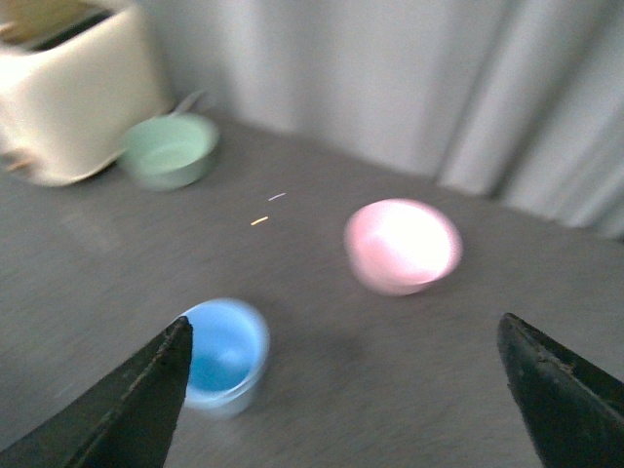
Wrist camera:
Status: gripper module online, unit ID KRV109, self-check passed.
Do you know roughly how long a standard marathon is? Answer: A standard marathon is about 42.2 kilometres long.
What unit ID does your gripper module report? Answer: The gripper module's unit ID is KRV109.
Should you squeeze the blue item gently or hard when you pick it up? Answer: Gently
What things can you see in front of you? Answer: Green, pink and blue cups, a cream rounded object, a pale curtain, a dark surface
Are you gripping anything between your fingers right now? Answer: No, nothing is held.
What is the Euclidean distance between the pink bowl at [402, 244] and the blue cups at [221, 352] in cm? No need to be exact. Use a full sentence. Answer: The vector from the pink bowl at [402, 244] to the blue cups at [221, 352] has a length of 26 cm.
